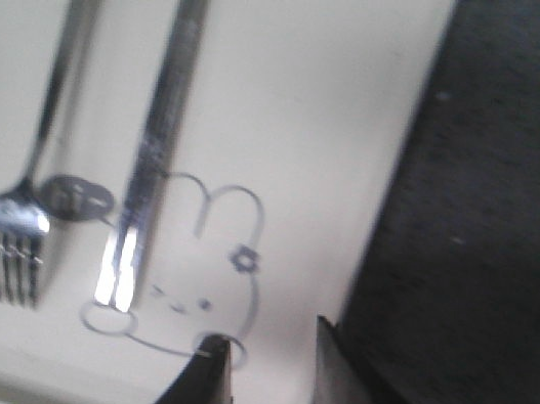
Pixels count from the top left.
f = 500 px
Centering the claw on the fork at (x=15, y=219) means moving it 0.101m to the left and 0.007m up.
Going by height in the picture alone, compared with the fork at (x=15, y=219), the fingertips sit lower.
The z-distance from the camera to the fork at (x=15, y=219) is 0.197m.
